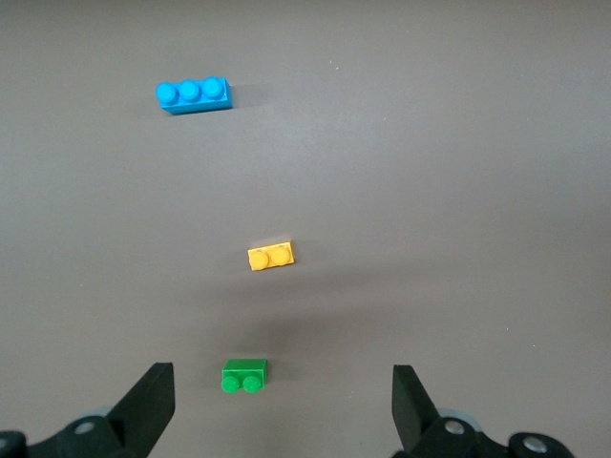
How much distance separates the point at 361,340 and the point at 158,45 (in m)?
0.54

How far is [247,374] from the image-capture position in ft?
1.84

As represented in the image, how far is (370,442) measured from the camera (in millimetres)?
614

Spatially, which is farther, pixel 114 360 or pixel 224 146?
pixel 114 360

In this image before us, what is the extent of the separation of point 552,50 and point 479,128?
151mm

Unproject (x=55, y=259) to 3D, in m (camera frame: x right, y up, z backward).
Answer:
(-0.395, -0.041, -0.573)

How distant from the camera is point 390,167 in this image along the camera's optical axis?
1.835ft

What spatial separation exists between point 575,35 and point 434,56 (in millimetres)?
206

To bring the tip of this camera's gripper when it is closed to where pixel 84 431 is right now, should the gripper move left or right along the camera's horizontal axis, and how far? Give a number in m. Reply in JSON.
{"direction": "left", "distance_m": 0.053}

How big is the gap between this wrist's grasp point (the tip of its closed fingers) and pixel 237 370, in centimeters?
43.5

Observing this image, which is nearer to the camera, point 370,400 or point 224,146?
point 224,146

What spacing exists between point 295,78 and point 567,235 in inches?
19.01

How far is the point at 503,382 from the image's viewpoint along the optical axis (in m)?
0.60

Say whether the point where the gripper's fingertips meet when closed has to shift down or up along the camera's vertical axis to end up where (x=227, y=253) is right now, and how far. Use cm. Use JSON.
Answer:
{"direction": "up", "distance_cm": 3.1}

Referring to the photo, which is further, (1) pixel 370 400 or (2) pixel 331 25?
(1) pixel 370 400

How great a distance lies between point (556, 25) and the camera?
53.5 centimetres

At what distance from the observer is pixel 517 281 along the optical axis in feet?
1.90

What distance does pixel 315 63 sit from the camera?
1.773 feet

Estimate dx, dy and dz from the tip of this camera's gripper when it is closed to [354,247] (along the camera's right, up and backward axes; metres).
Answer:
(0.082, 0.040, -0.409)

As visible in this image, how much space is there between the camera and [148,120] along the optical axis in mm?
549

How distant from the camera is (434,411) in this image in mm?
115

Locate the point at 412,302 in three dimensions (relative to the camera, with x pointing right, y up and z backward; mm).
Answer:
(165, -110, -585)

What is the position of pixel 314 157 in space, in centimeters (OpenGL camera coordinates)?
(0.9, 11.3, -55.7)

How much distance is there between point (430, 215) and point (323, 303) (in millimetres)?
216

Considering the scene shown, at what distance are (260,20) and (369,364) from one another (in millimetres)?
551
